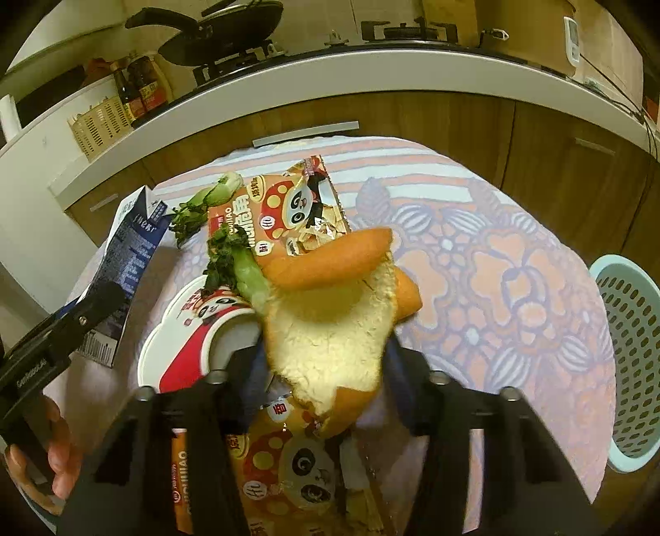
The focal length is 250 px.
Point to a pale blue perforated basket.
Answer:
(631, 363)

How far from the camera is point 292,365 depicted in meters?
0.10

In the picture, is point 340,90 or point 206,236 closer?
point 206,236

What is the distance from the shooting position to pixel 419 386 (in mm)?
73

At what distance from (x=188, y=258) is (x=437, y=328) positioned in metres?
0.20

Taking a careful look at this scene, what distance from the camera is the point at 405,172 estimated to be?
0.21 metres

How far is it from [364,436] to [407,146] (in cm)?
25.4

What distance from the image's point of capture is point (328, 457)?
91 mm

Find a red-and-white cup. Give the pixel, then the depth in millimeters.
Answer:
(194, 330), 105 millimeters

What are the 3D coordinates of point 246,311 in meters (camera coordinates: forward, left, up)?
(0.110, 0.037, -0.019)

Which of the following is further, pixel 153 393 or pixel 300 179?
pixel 300 179

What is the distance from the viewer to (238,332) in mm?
107

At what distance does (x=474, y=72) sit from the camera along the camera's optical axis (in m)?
0.19

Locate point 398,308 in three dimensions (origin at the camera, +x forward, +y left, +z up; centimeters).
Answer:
(11.4, -3.2, -1.8)

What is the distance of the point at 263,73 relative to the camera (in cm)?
22.4

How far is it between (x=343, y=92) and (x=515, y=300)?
272 mm

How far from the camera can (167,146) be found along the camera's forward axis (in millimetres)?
303

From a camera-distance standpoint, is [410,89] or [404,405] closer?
[404,405]

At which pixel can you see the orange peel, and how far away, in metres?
(330, 330), 0.100 metres

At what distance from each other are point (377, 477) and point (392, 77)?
1.125ft
